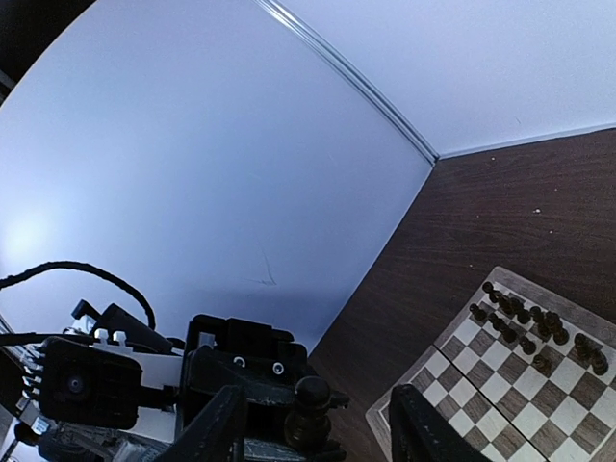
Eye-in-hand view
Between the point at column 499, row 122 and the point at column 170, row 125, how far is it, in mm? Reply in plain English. 694 mm or so.
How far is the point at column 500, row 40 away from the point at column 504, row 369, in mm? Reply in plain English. Around 509 mm.
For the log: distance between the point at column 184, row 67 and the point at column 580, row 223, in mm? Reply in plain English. Around 793 mm, point to point.
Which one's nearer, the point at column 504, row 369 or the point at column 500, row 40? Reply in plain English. Pretty sure it's the point at column 504, row 369.
